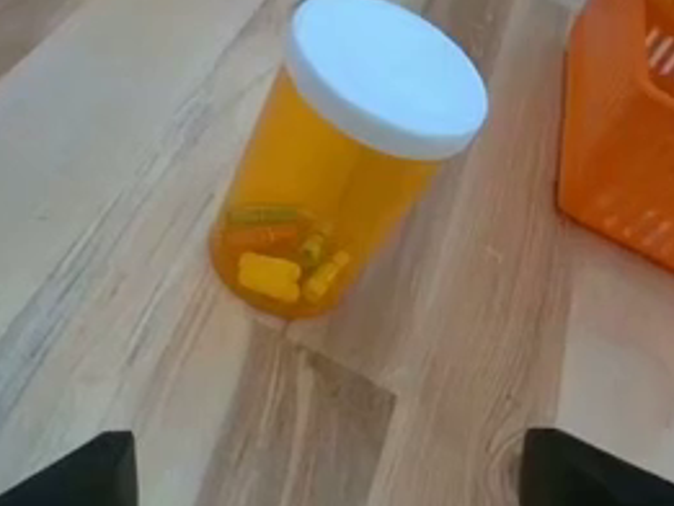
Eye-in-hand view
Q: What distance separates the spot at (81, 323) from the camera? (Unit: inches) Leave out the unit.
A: 7.3
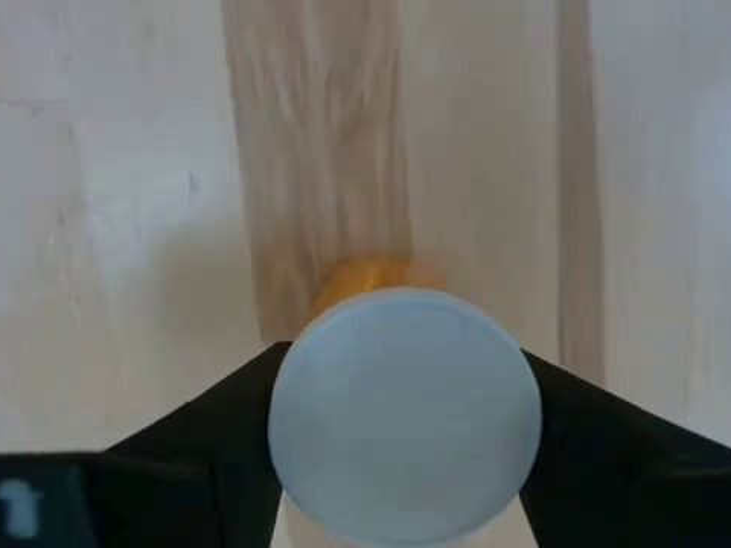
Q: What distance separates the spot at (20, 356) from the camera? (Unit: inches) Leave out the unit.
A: 5.6
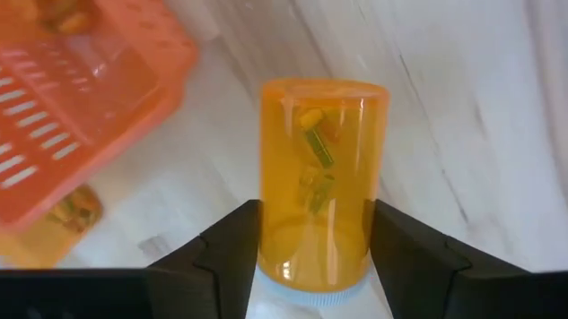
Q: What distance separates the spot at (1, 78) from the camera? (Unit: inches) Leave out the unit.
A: 5.7
